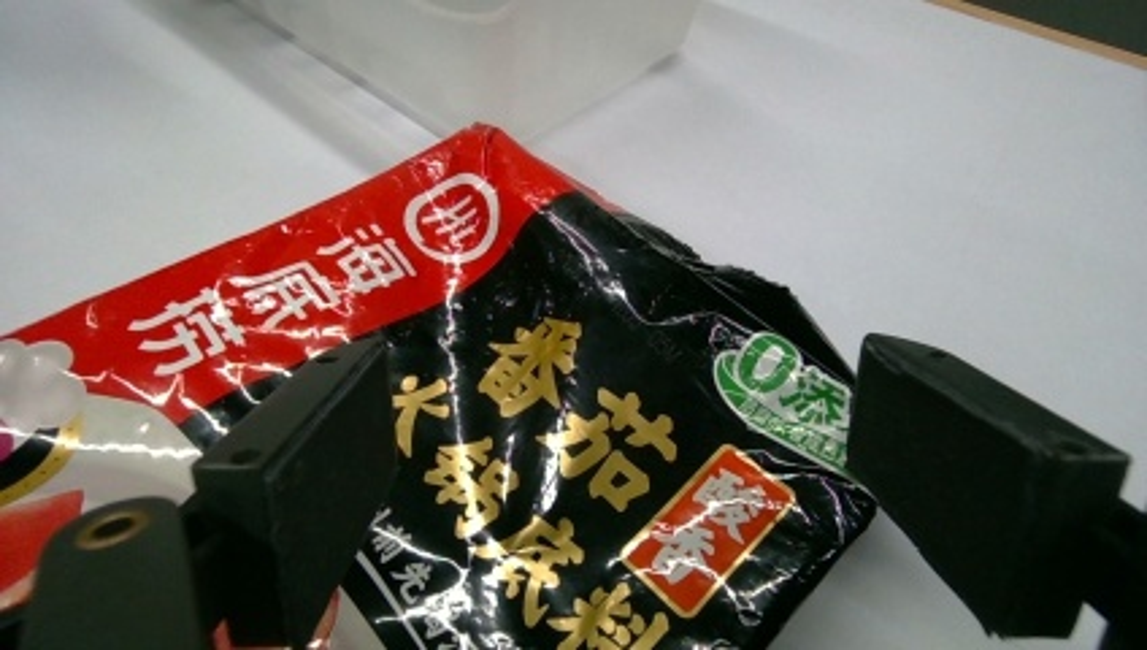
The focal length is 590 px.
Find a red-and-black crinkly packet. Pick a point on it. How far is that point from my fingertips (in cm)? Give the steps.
Where the fingertips would meet: pixel (618, 359), depth: about 11.2 cm
Red-and-black crinkly packet: pixel (626, 507), depth: about 11.2 cm
Forward = object depth - fingertip depth = 11.2 - 11.2 = 0.0 cm
Right of the fingertips: about 0.1 cm
Down from the fingertips: about 2.8 cm
Straight-line distance = sqrt(forward^2 + right^2 + down^2) = sqrt(0.0^2 + 0.1^2 + 2.8^2) = 2.8 cm
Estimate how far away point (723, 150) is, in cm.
22.2
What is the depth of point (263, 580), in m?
0.06
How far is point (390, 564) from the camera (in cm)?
10.6
